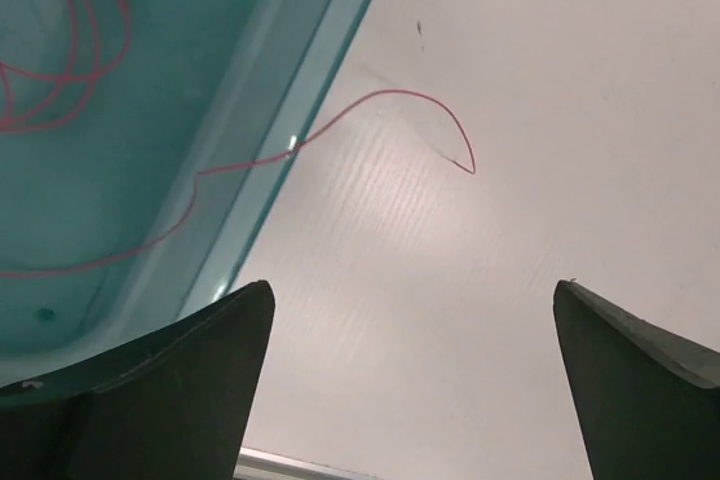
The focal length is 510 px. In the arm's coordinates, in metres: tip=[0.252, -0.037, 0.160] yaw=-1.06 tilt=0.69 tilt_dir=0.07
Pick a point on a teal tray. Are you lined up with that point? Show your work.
Teal tray: pixel (248, 4)
Where the gripper would land, going straight down: (324, 194)
Error right in the picture ≈ -0.034 m
Error up in the picture ≈ 0.098 m
Picture right, in the arm's axes = (cos(yaw), sin(yaw)) = (cos(-1.06), sin(-1.06)) = (0.489, -0.872)
Picture up, in the arm's axes = (-sin(yaw), cos(yaw)) = (0.872, 0.489)
Move = error right × picture right + error up × picture up = -0.034 × (0.489, -0.872) + 0.098 × (0.872, 0.489) = (0.069, 0.078) m
Target = tip + move = (0.252, -0.037) + (0.069, 0.078) = (0.321, 0.041) m
Distance to move = √(0.069² + 0.078²) = 0.104 m
Lined up (within 0.02 m)? 0.104 ≥ 0.02, so no
